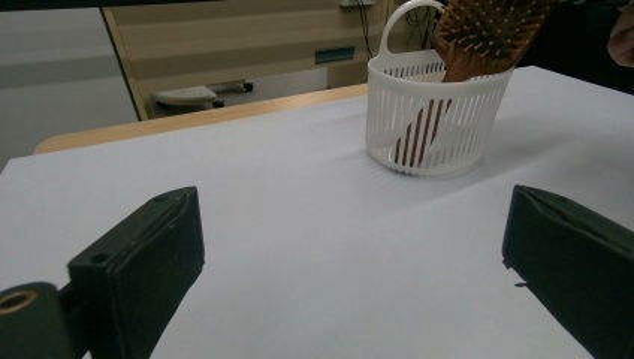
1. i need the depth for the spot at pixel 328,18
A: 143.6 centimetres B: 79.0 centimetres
A
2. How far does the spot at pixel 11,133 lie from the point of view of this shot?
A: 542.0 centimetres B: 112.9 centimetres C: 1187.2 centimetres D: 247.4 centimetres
B
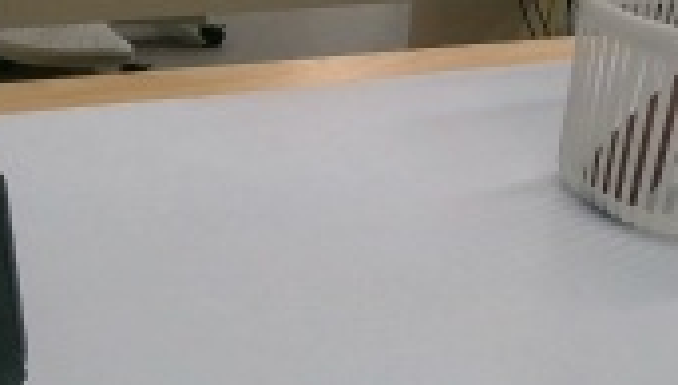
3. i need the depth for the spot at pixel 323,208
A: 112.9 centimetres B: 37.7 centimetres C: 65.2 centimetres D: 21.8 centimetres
B
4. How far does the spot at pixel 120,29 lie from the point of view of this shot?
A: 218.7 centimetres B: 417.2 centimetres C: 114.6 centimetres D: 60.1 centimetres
A
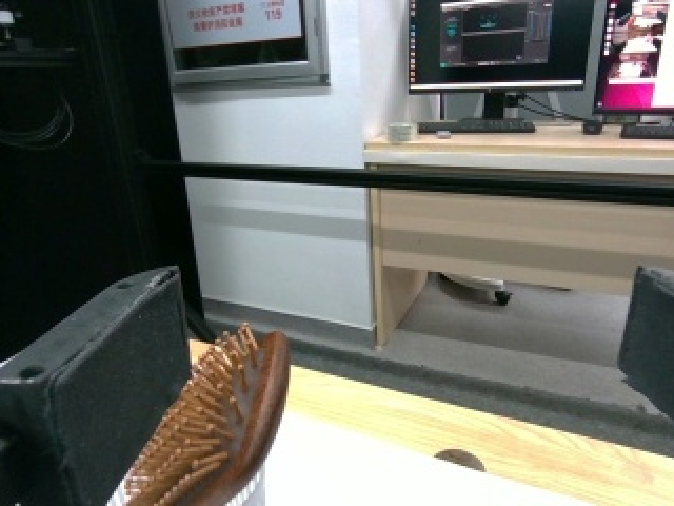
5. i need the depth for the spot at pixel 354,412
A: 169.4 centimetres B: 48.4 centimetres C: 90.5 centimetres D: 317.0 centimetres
B
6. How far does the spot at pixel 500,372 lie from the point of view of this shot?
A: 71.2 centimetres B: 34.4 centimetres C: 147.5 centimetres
C
